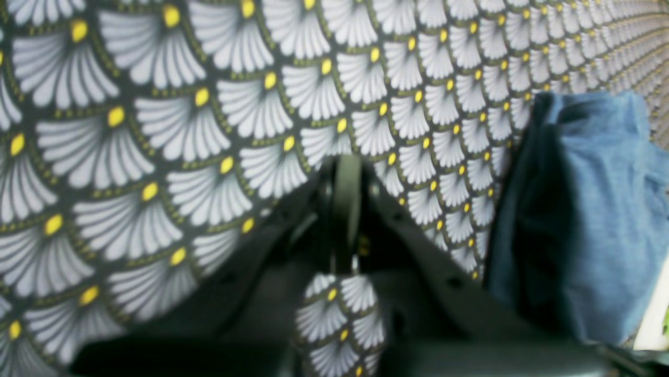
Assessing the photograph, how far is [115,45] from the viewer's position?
95 millimetres

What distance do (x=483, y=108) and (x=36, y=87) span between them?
0.218 m

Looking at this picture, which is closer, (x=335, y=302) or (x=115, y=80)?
(x=115, y=80)

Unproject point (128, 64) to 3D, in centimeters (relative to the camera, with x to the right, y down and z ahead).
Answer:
(-7.3, -4.4, 9.7)

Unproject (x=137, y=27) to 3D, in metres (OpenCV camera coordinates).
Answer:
(-0.070, -0.057, 0.097)

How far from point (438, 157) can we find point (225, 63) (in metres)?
0.126

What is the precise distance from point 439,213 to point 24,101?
7.49 inches

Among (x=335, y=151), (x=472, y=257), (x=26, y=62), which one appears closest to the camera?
(x=26, y=62)

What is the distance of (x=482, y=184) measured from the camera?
196mm

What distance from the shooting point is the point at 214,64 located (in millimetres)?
110

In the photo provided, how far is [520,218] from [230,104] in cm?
20.5

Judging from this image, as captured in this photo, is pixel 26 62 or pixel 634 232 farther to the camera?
pixel 634 232

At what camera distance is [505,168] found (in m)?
0.207

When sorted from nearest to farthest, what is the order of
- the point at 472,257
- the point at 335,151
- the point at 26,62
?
the point at 26,62 < the point at 335,151 < the point at 472,257

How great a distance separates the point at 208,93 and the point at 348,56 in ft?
0.221

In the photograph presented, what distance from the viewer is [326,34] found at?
13.0cm

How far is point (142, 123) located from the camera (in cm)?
10.1

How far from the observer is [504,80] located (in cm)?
19.5

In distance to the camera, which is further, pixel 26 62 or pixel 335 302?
pixel 335 302

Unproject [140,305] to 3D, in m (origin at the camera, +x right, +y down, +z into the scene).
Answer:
(-0.076, 0.043, 0.107)

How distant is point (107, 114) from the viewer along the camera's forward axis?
0.315ft

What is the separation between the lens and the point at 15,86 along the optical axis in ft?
0.277
